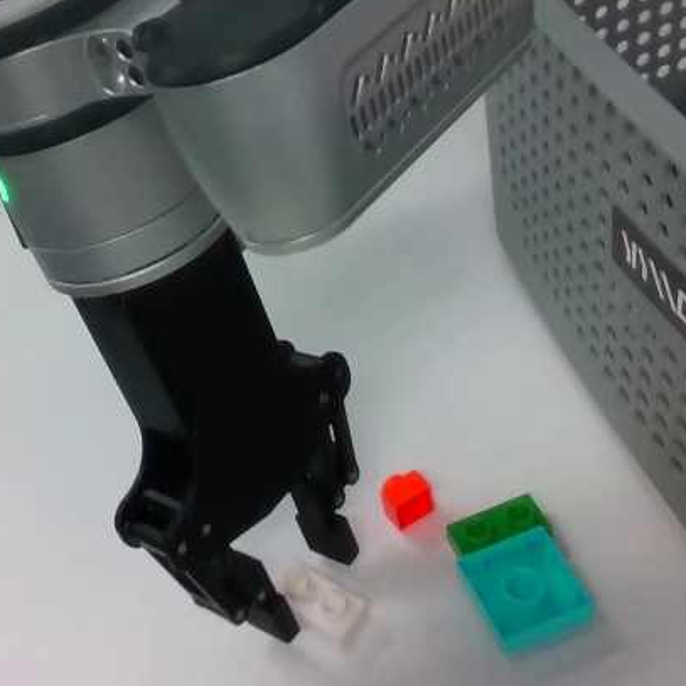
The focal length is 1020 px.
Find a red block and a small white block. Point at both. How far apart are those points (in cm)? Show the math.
Red block: pixel (405, 493), depth ≈ 36.4 cm
Small white block: pixel (326, 609), depth ≈ 35.7 cm
Gap in the image plane ≈ 4.8 cm
Depth gap = 36.4 - 35.7 = 0.7 cm
Straight-line distance = √(gap in the image plane² + depth gap²) = √(4.8² + 0.7²) = 4.9 cm
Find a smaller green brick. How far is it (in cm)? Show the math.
Pixel: (518, 516)
Opposite edges: (449, 536), (542, 512)
Span in pixels = √((542 - 449)² + (536 - 512)²) = 96 px
True span ≈ 3.3 cm
Distance from the camera = focal length · true span / span in pixels = 1020 · 3.3 / 96 = 35.1 cm
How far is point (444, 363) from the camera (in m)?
0.420
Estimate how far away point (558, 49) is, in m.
0.300
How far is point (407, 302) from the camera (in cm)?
44.9
